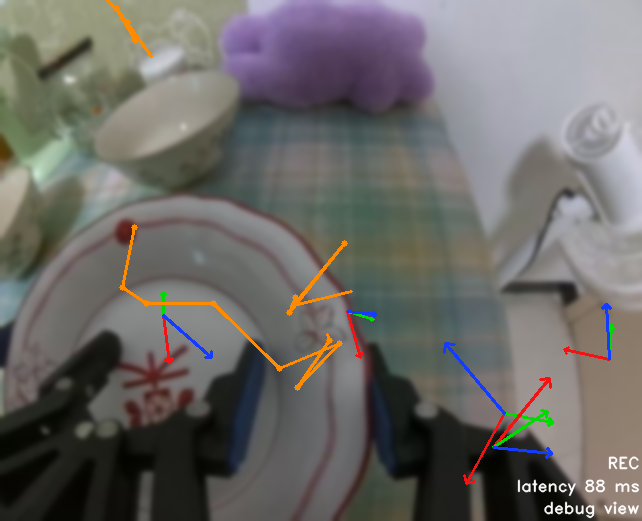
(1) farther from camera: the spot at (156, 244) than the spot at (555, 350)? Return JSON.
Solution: {"value": false}
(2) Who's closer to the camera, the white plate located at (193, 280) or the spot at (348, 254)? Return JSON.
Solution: {"value": "white plate located at (193, 280)"}
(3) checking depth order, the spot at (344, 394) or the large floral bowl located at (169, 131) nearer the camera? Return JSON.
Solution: {"value": "spot at (344, 394)"}
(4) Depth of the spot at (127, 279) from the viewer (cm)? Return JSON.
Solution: {"value_cm": 13.7}
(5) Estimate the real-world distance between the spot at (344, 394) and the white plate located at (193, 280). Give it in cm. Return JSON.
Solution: {"value_cm": 9.0}
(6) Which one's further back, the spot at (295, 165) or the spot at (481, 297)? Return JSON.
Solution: {"value": "spot at (295, 165)"}
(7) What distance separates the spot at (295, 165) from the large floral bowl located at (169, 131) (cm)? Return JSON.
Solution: {"value_cm": 12.2}
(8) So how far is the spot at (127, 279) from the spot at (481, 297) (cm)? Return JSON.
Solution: {"value_cm": 21.7}
